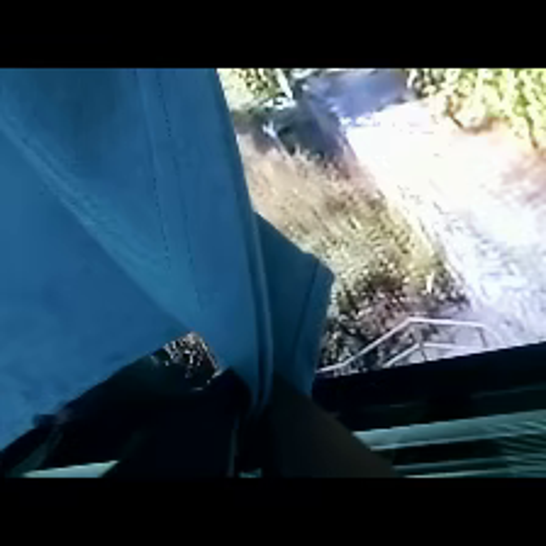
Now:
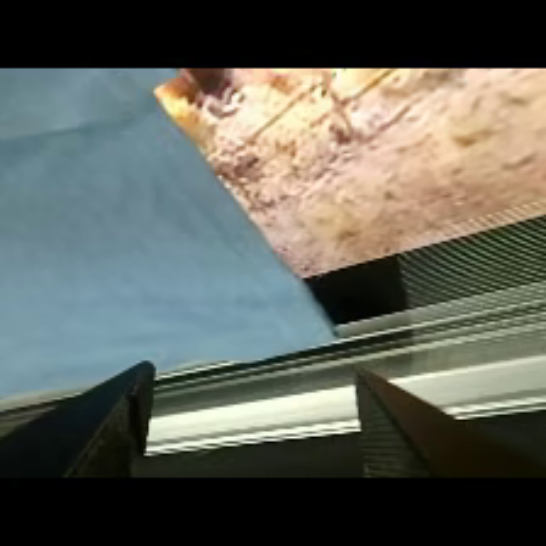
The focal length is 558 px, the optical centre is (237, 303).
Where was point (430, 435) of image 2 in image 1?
on the gripper
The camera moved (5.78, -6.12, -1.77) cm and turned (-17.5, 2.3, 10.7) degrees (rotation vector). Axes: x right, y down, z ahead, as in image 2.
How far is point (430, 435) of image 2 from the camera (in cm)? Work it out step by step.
Match in image 1: it moves with the camera, so can't triangulate
Depth ≈ 8.0 cm
